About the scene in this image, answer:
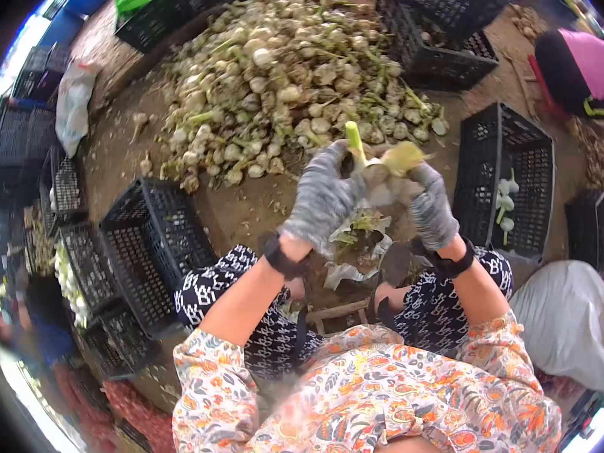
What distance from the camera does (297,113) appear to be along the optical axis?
1.978 ft

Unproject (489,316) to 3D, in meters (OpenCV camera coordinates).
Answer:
(0.273, 0.132, 0.238)

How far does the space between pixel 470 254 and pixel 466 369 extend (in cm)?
14.9

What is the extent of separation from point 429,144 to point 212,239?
0.82m

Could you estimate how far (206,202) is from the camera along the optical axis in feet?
2.55

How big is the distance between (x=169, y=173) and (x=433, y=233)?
0.87 metres

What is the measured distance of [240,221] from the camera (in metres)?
0.76

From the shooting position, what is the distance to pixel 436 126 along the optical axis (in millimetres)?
626

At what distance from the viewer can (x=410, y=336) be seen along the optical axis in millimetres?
418

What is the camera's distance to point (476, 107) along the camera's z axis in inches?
24.77

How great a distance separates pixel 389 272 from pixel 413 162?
506mm

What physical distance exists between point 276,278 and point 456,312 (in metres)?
0.33

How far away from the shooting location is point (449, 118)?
647mm

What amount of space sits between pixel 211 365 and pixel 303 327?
0.28 m

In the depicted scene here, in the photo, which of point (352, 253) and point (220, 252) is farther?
point (220, 252)

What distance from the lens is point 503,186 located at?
59.2cm

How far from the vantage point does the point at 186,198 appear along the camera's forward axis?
744 millimetres

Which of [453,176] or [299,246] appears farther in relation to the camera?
[453,176]

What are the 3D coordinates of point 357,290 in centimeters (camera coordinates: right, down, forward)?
(18.1, 21.1, 73.4)

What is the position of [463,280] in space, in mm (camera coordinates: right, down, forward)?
(222, 75, 257)
